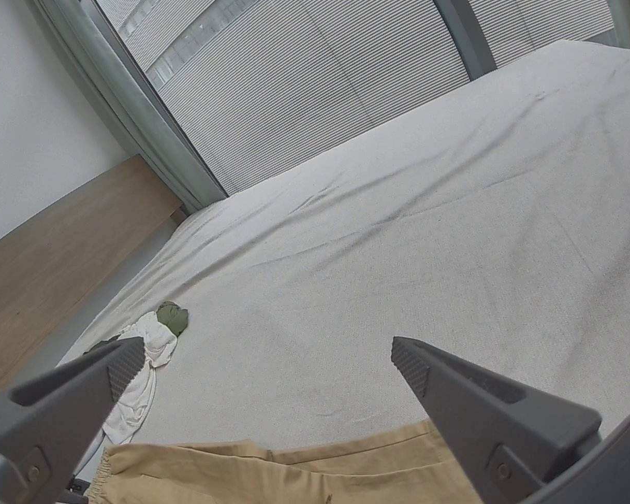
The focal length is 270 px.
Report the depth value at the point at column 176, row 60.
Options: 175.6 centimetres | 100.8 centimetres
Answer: 100.8 centimetres
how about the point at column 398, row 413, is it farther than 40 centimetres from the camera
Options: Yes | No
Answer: No
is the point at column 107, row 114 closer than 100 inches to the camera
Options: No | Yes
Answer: Yes
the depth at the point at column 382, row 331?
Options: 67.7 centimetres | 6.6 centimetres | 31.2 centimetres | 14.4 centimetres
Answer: 31.2 centimetres
